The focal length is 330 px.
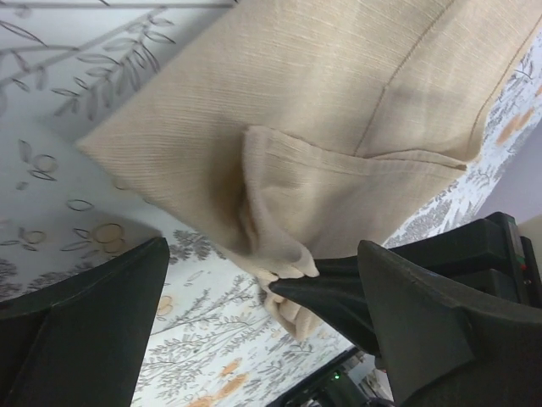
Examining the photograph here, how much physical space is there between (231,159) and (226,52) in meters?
0.043

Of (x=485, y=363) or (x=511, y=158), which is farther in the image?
(x=511, y=158)

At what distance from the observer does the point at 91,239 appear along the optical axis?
0.420 feet

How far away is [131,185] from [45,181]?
0.026 metres

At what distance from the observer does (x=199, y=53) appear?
0.109 meters

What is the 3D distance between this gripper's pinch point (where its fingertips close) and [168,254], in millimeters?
43

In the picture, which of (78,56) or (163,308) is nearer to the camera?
(78,56)

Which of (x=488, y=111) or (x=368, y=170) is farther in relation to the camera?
(x=488, y=111)

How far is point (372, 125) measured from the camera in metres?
0.193

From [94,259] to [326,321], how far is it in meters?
0.143

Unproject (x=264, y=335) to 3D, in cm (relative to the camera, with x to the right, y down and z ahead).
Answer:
(0.0, 10.9, 28.1)

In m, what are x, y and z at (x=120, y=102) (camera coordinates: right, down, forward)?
(-0.046, -0.034, 0.106)

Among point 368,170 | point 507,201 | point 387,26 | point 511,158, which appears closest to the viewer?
point 387,26

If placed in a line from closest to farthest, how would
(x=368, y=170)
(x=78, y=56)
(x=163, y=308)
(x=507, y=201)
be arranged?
(x=78, y=56)
(x=163, y=308)
(x=368, y=170)
(x=507, y=201)

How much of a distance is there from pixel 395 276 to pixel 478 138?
25.8cm

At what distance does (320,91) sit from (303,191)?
5.3cm

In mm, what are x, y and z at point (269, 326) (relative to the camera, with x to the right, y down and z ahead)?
(4, 100, 277)

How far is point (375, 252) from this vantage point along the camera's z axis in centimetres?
12.6

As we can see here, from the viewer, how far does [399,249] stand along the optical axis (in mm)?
191

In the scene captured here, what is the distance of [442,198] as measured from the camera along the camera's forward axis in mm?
370

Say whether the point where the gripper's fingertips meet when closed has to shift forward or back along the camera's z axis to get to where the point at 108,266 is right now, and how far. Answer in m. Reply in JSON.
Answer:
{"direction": "back", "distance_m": 0.044}

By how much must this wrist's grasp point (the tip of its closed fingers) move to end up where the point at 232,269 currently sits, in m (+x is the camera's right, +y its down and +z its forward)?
(-0.018, 0.019, 0.048)

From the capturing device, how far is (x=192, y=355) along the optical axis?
22.7cm

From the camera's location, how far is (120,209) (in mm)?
128

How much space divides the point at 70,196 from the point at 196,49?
2.57 inches

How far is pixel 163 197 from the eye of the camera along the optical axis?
5.00 inches

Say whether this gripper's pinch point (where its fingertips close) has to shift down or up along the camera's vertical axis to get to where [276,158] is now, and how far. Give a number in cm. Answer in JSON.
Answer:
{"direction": "up", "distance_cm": 4.0}
